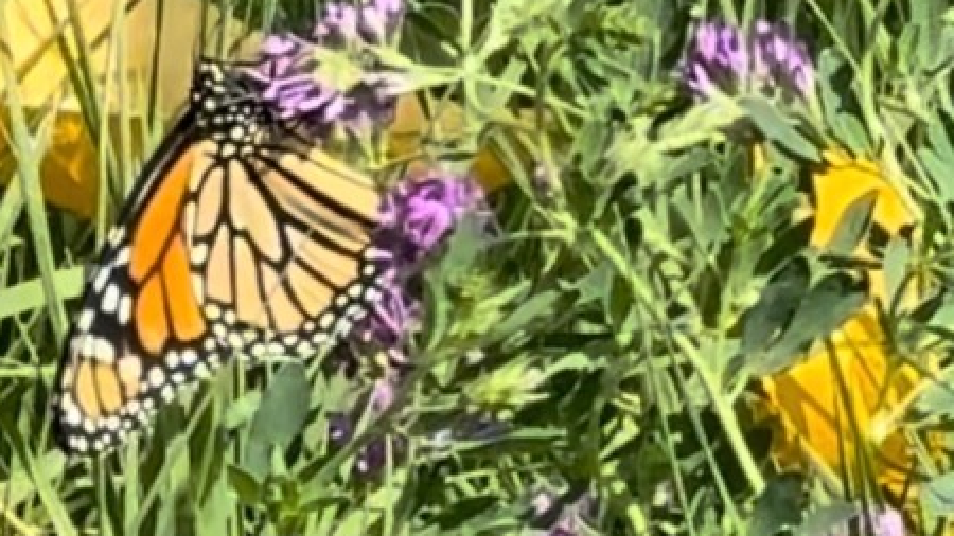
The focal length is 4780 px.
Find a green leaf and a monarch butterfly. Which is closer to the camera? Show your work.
Green leaf: pixel (278, 418), depth ≈ 56.1 cm
Monarch butterfly: pixel (215, 261), depth ≈ 73.7 cm
Depths: 56.1 < 73.7
Closer to the camera: green leaf
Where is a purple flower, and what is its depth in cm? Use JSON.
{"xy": [336, 64], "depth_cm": 57.5}
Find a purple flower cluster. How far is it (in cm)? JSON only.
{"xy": [399, 282], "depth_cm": 60.6}
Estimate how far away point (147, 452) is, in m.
0.69
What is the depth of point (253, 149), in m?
0.74
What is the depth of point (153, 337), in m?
0.71
